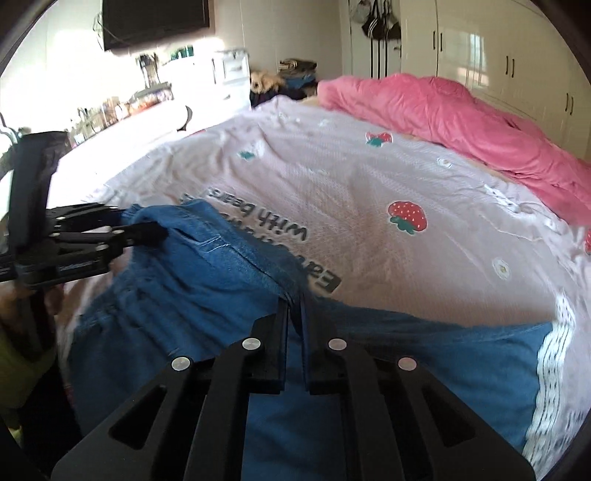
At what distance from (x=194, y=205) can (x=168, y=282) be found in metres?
0.079

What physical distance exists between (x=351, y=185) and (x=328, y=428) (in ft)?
0.981

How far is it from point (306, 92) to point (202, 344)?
2210 millimetres

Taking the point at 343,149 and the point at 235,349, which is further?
the point at 343,149

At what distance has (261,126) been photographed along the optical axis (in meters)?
0.531

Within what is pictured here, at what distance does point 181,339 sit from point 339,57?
354.9cm

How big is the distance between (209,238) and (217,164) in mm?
297

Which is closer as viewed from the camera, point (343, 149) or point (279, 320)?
point (279, 320)

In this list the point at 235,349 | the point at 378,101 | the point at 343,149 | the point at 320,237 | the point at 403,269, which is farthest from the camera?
the point at 378,101

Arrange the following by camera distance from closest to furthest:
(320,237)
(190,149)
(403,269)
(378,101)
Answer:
(403,269), (320,237), (190,149), (378,101)

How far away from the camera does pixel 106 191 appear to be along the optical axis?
0.377 meters

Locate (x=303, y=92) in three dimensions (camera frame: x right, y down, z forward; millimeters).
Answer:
(78, -1206, 1527)

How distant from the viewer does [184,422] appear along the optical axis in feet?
0.146

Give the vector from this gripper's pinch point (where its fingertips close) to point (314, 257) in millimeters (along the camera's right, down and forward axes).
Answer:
(21, -22, 102)

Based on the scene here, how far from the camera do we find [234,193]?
31.5 cm

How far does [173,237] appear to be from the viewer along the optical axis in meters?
0.164

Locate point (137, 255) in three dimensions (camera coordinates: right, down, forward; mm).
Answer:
(-168, 13, 203)

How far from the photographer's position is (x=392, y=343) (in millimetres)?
121

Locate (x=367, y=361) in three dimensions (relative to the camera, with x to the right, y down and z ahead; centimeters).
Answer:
(2.4, 3.9, 6.5)

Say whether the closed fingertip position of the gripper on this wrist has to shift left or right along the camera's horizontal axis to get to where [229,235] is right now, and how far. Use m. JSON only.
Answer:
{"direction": "left", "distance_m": 0.043}

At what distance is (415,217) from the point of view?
0.268 metres

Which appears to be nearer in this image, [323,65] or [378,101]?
[378,101]

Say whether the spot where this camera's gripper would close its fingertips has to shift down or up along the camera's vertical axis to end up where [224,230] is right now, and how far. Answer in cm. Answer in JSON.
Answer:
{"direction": "up", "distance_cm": 4.5}

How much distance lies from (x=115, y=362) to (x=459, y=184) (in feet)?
1.742

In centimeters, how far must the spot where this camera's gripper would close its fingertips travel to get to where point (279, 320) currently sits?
3.9

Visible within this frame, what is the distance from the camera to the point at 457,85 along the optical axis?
32.97 inches

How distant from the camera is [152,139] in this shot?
96.1 centimetres
